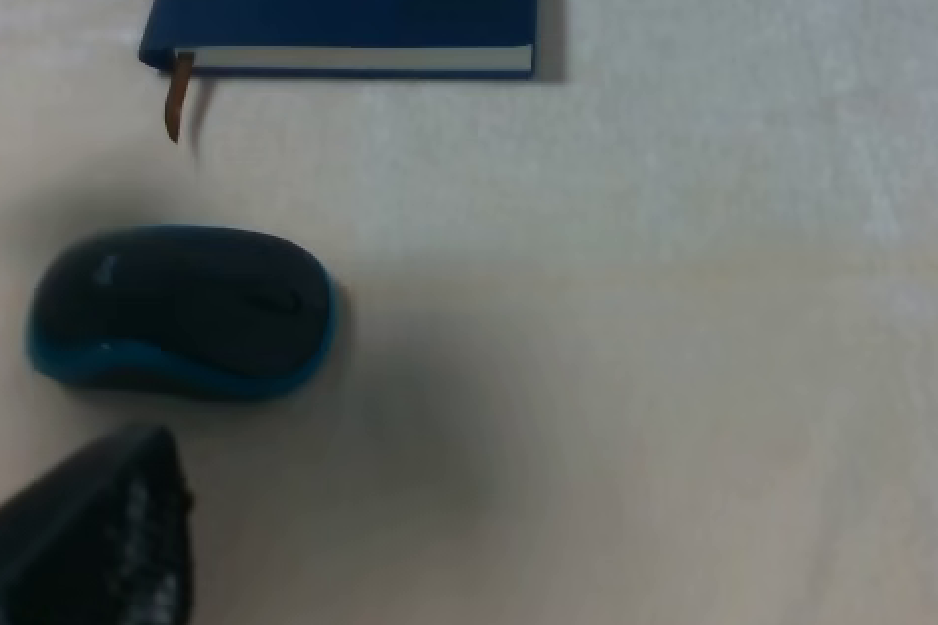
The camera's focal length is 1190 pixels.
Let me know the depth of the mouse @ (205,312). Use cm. Depth: 37.6cm.
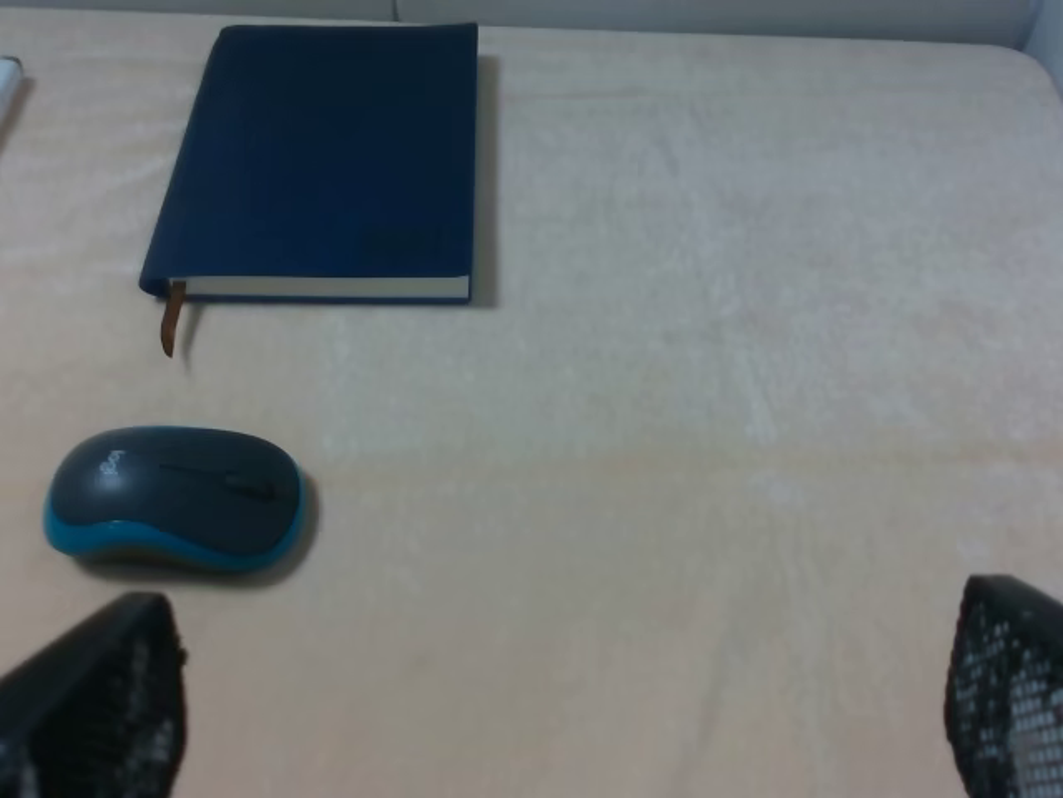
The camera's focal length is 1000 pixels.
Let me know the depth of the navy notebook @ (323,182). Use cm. Depth: 51.8cm.
